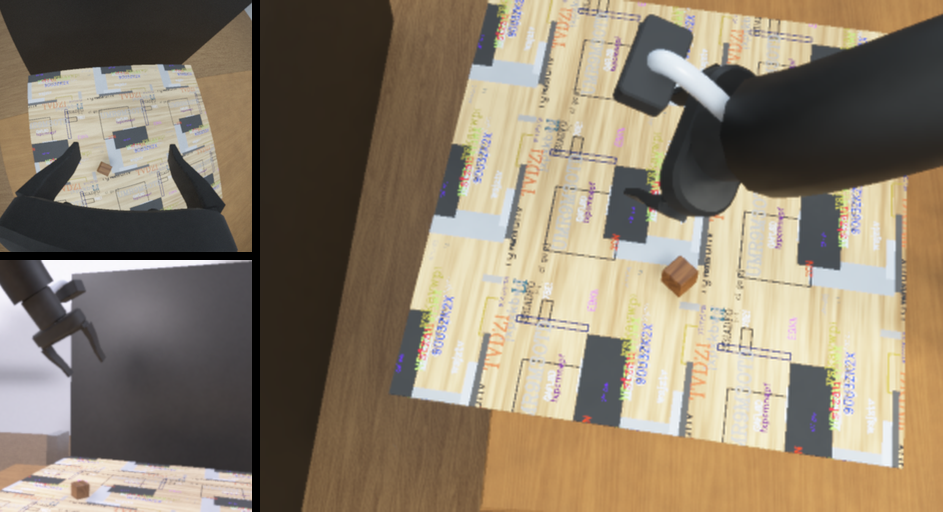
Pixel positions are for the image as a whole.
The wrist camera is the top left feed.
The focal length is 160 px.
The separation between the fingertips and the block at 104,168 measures 20 centimeters.
